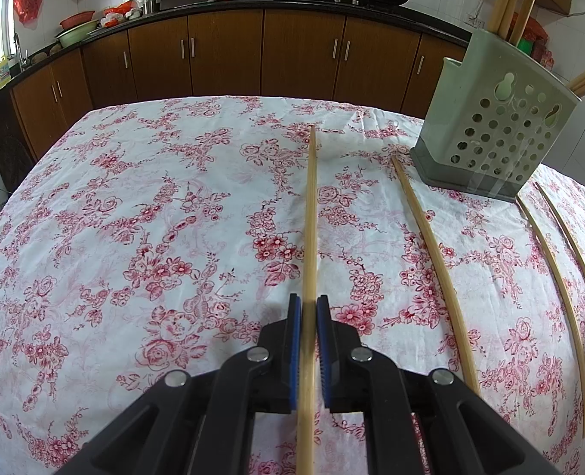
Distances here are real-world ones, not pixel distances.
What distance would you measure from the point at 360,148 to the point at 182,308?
0.202m

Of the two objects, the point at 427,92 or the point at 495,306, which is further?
the point at 427,92

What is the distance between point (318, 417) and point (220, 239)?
0.370 feet

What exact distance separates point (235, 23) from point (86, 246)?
1.313 meters

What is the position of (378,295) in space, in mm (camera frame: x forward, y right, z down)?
(139, 48, 33)

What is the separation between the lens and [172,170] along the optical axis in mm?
197

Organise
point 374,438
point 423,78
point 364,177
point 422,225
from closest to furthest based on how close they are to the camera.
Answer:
point 374,438 < point 422,225 < point 364,177 < point 423,78

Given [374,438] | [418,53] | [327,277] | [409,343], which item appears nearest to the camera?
[374,438]

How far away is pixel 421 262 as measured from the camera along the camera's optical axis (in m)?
0.156

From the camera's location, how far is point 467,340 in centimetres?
11.7

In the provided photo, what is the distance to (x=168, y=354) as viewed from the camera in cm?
11.1

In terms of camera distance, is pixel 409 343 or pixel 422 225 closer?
pixel 409 343

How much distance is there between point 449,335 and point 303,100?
0.976 ft

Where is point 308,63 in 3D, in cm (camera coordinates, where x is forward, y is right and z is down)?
(111.1, 6.6, -86.5)

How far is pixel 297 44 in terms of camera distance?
3.384 ft

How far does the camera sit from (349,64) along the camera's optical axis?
1.092 m

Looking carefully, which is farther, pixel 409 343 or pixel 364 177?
pixel 364 177

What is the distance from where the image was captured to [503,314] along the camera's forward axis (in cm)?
13.1

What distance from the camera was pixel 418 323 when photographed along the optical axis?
5.09 inches

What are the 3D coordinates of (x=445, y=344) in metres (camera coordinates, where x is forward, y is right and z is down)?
(0.121, 0.085, 0.060)

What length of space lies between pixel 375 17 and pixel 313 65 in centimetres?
40.9

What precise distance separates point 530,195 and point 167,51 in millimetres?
1567

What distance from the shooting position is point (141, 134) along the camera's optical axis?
0.237m
